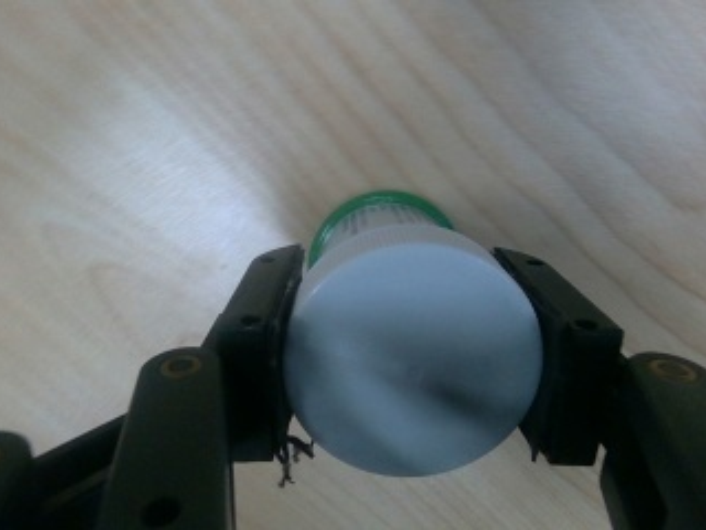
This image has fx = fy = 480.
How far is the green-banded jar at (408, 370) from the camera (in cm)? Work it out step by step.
Actual size ≈ 4.3 cm
Edges: (377, 471), (452, 228)
Size in pixels = √((452 - 377)² + (471 - 228)²) = 254 px
Distance = focal length × actual size / size in pixels = 480 × 4.3 / 254 = 8.1 cm
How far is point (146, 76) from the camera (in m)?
0.112
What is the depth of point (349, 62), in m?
0.111
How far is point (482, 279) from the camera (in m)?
0.075
